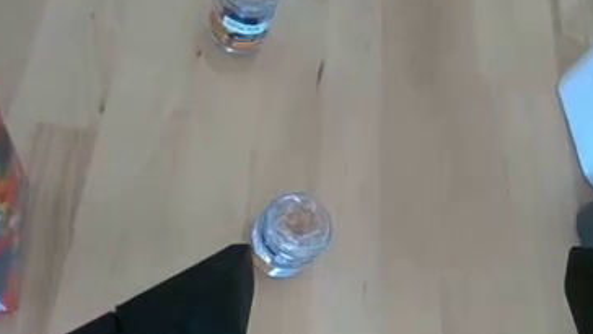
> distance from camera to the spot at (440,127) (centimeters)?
41.6 centimeters.
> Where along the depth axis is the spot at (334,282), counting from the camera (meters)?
0.342 meters.
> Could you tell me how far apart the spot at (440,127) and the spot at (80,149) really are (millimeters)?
258 millimeters.
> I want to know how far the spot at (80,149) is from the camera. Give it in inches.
13.0 inches.
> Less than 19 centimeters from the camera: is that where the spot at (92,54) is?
No.
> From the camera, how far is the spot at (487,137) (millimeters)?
427 millimeters.
